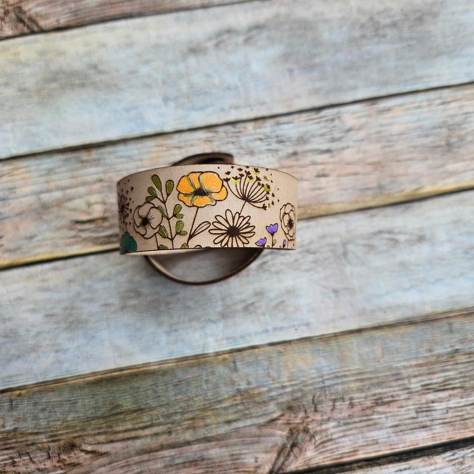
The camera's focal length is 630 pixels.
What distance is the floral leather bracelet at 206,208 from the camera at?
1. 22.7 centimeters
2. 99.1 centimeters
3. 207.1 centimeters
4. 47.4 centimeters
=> 1
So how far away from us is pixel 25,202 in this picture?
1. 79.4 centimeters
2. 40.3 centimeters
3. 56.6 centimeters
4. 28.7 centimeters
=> 4
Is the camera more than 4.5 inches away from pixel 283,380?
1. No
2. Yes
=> 2
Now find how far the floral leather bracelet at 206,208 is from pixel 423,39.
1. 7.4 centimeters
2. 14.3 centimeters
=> 2
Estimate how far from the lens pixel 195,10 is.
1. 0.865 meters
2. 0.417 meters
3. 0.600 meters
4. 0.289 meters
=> 4
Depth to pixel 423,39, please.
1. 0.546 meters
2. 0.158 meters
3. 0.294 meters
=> 3
